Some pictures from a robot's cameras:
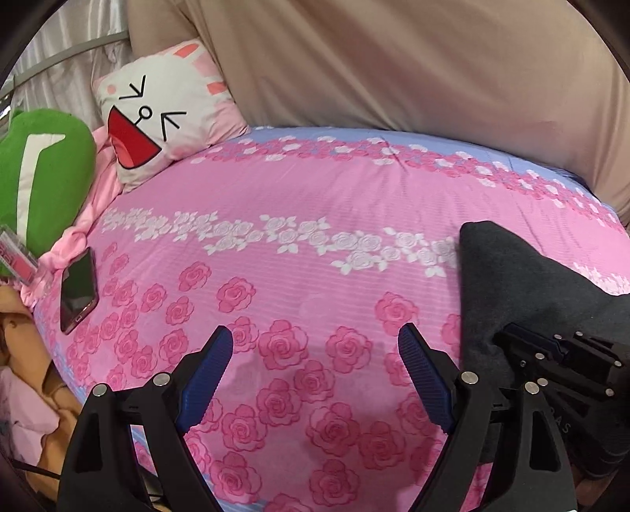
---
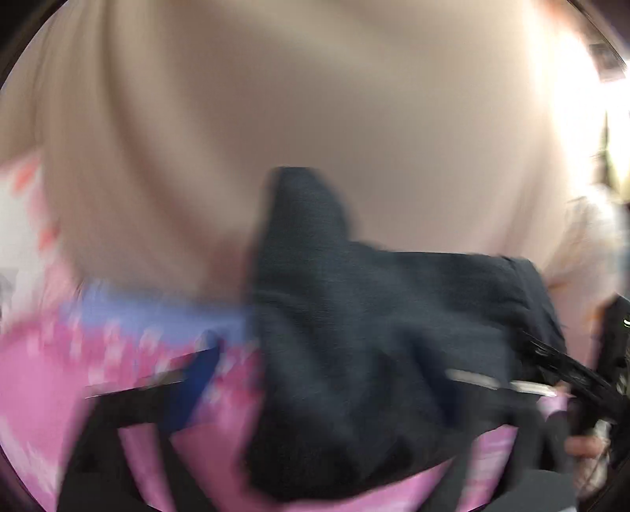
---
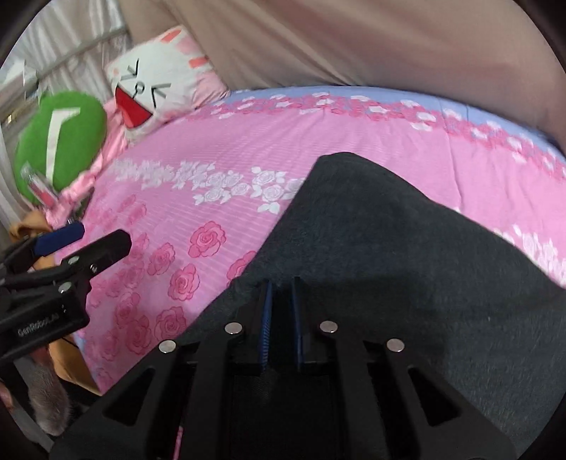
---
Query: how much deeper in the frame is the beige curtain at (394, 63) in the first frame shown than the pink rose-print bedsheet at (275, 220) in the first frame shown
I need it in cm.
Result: 5.4
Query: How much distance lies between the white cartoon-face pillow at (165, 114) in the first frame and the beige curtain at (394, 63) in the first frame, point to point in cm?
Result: 49.8
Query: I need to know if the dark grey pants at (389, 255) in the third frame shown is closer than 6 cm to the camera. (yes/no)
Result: no
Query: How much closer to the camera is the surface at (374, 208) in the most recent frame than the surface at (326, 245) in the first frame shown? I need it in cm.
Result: 11.6
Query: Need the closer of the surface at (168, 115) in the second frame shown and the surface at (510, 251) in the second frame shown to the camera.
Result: surface at (168, 115) in the second frame shown
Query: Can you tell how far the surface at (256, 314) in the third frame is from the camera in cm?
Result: 8.4
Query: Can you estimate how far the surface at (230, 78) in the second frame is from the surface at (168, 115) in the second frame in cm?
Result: 9.6
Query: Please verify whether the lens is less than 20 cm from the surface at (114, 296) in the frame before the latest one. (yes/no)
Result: no
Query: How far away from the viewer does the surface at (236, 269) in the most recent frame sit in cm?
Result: 16.1
